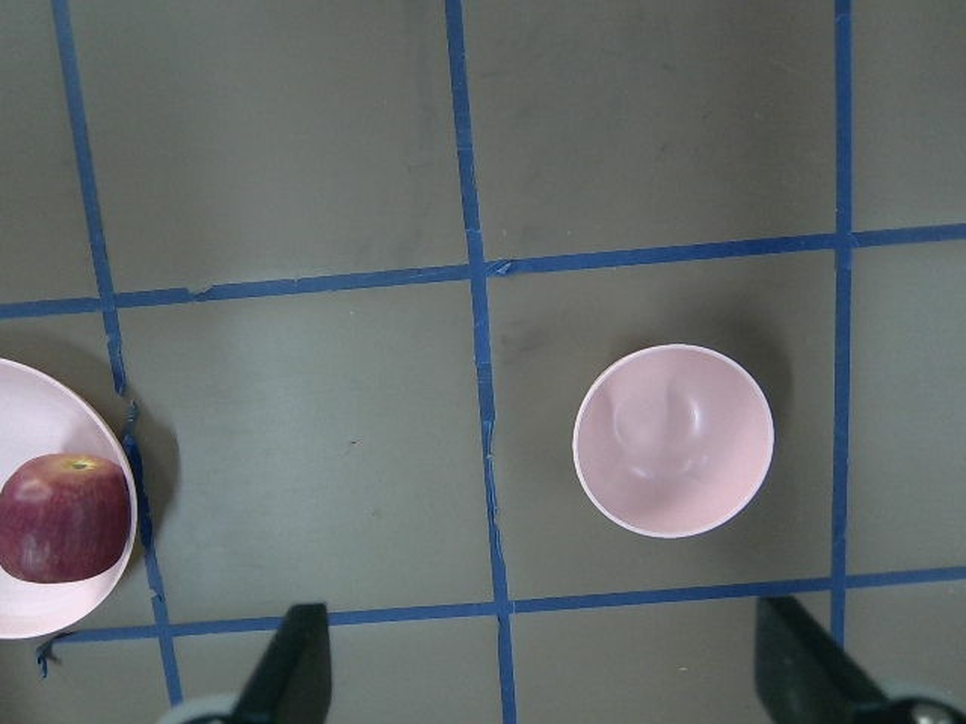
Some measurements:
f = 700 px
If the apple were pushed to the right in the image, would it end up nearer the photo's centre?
Yes.
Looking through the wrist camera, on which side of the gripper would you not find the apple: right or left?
Right.
